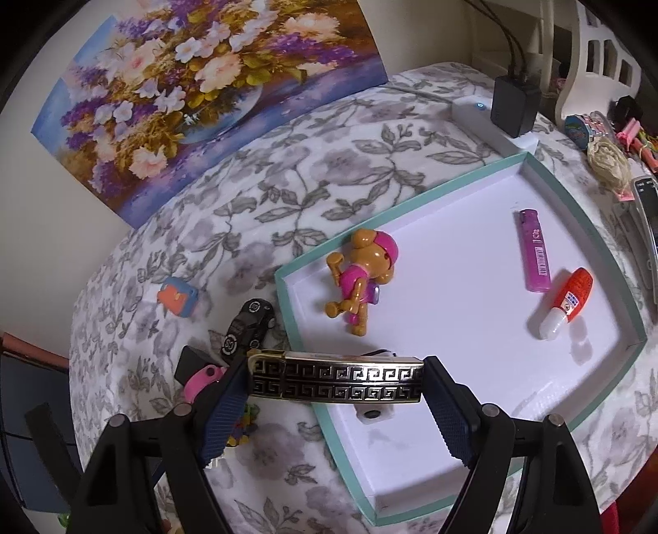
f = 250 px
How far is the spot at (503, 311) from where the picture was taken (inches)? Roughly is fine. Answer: It's 7 inches away.
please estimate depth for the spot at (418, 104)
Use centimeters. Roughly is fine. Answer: That's 28 centimeters.
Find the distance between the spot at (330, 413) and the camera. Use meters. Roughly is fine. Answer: Estimated at 0.18 meters.
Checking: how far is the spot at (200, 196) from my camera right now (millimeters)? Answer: That's 360 millimeters.
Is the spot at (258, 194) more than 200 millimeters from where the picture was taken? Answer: Yes
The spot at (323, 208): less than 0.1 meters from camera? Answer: No
